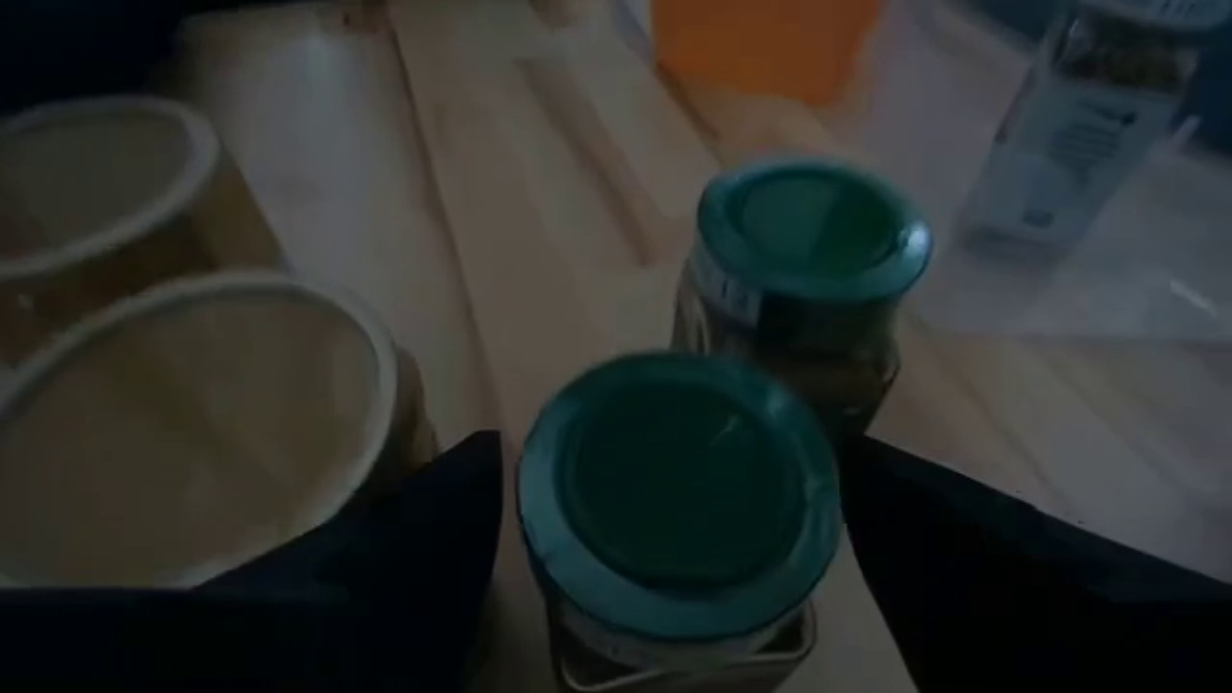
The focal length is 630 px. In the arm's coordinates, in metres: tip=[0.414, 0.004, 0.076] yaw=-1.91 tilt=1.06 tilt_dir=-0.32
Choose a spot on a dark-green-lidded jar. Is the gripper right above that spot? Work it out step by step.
Dark-green-lidded jar: at (815, 241)
Going straight down, the gripper lands at: (681, 457)
Offset right in the image ~ 0.027 m
Offset up in the image ~ 0.035 m
Image right, in the arm's axes = (cos(yaw), sin(yaw)) = (cos(-1.91), sin(-1.91)) = (-0.333, -0.943)
Image up, in the arm's axes = (-sin(yaw), cos(yaw)) = (0.943, -0.333)
Move = offset right * image right + offset up * image up = 0.027 * (-0.333, -0.943) + 0.035 * (0.943, -0.333) = (0.024, -0.037) m
New position = tip + move = (0.414, 0.004) + (0.024, -0.037) = (0.438, -0.033) m
Distance to move = sqrt(0.024**2 + (-0.037)**2) = 0.044 m
Lined up (within 0.02 m)? 0.044 >= 0.02, so no
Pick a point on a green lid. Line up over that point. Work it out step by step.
Green lid: at (678, 487)
Going straight down, the gripper lands at: (681, 457)
Offset right in the image ~ -0.002 m
Offset up in the image ~ -0.016 m
Image right, in the arm's axes = (cos(yaw), sin(yaw)) = (cos(-1.91), sin(-1.91)) = (-0.333, -0.943)
Image up, in the arm's axes = (-sin(yaw), cos(yaw)) = (0.943, -0.333)
Move = offset right * image right + offset up * image up = -0.002 * (-0.333, -0.943) + (-0.016) * (0.943, -0.333) = (-0.014, 0.007) m
New position = tip + move = (0.414, 0.004) + (-0.014, 0.007) = (0.400, 0.011) m
Distance to move = sqrt((-0.014)**2 + 0.007**2) = 0.016 m
Lined up before moving (within 0.02 m)? 0.016 < 0.02, so yes
